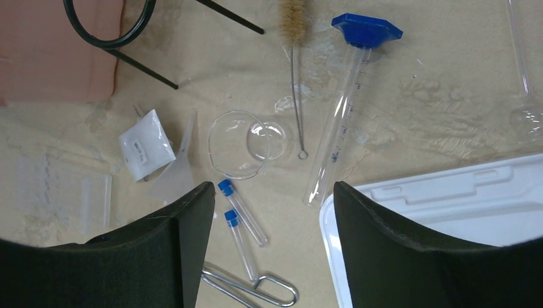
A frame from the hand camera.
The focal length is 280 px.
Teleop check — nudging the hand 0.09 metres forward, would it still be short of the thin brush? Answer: yep
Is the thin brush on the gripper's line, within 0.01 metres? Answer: nope
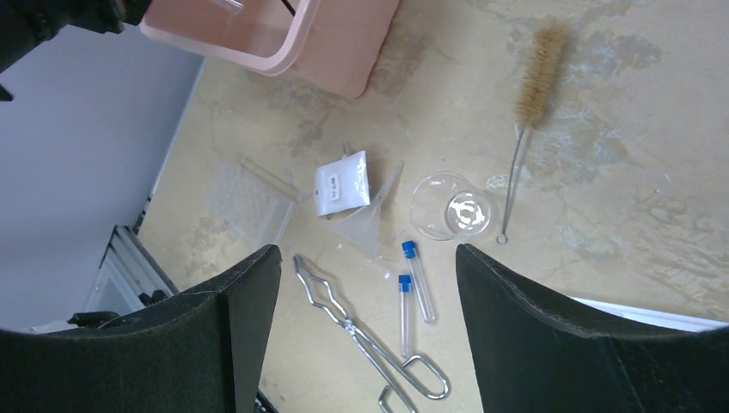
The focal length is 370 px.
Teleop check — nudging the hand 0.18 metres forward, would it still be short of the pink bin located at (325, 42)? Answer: yep
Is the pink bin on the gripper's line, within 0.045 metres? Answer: nope
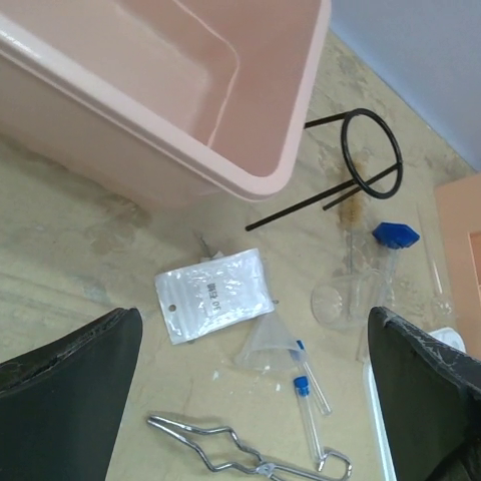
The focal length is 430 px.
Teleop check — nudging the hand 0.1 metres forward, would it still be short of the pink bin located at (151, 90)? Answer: yep
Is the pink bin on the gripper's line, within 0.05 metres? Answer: nope
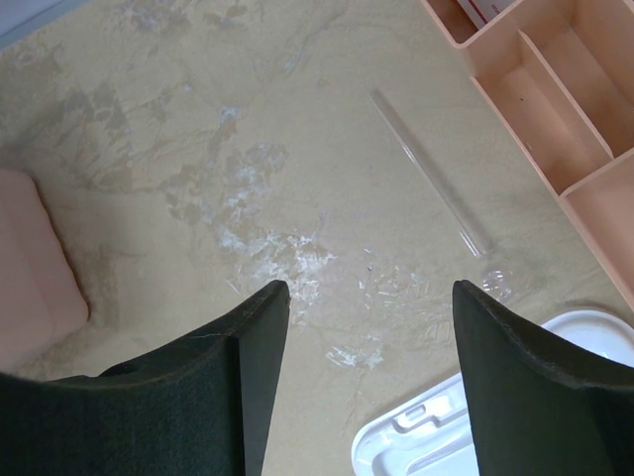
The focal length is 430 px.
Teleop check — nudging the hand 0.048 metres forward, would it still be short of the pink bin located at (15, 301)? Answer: yep
